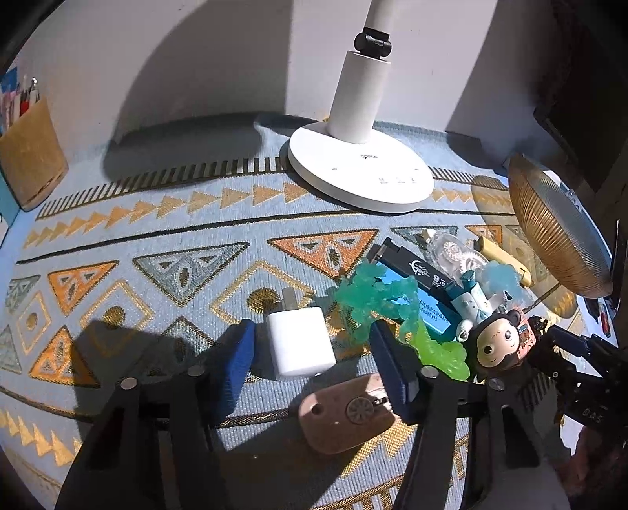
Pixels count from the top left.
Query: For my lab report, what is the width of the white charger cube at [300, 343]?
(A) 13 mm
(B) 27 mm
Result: B
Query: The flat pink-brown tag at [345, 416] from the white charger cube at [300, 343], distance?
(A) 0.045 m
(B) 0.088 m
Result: A
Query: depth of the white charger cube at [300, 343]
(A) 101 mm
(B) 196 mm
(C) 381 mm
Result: A
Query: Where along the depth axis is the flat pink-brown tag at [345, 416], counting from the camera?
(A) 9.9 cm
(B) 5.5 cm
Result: A
